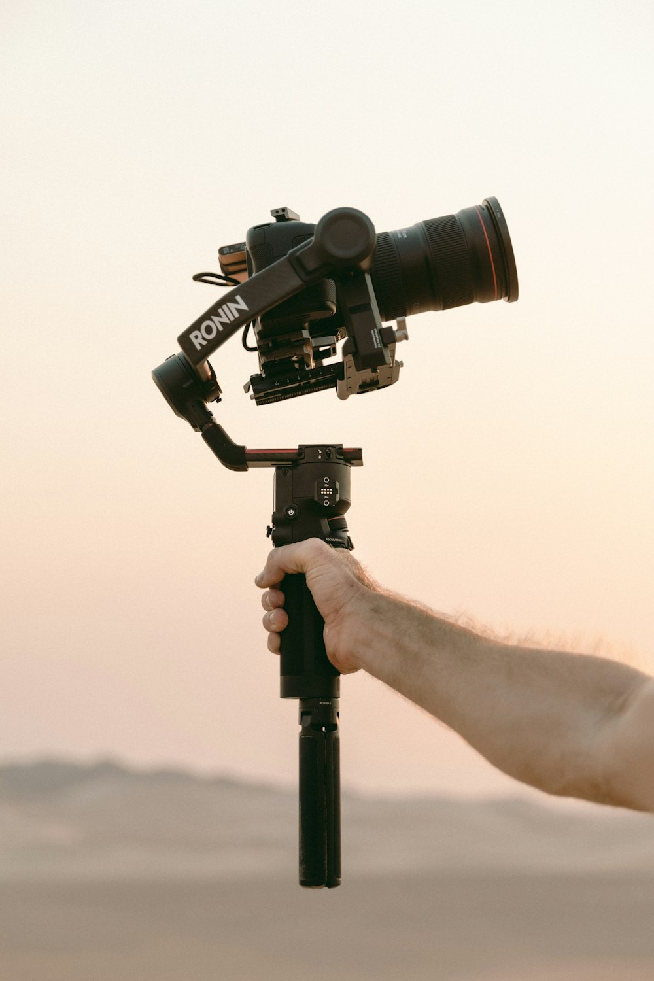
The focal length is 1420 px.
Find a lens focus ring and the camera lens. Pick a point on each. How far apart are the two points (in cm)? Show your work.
Lens focus ring: pixel (450, 262), depth: about 128.6 cm
Camera lens: pixel (445, 262), depth: about 128.4 cm
Difference in the image plane: about 0.5 cm
Depth difference = 128.6 - 128.4 = 0.2 cm
Distance = sqrt(difference in the image plane^2 + depth difference^2) = sqrt(0.5^2 + 0.2^2) = 0.5 cm
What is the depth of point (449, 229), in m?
1.290
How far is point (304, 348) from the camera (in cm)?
126.5
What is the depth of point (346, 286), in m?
1.234
